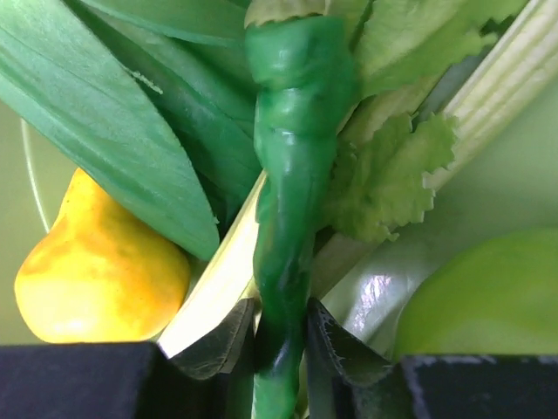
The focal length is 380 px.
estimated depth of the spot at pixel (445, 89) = 9.5cm
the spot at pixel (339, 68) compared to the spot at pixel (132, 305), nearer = the spot at pixel (339, 68)
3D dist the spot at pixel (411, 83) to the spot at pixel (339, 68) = 2.1cm
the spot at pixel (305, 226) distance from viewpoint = 9.9cm
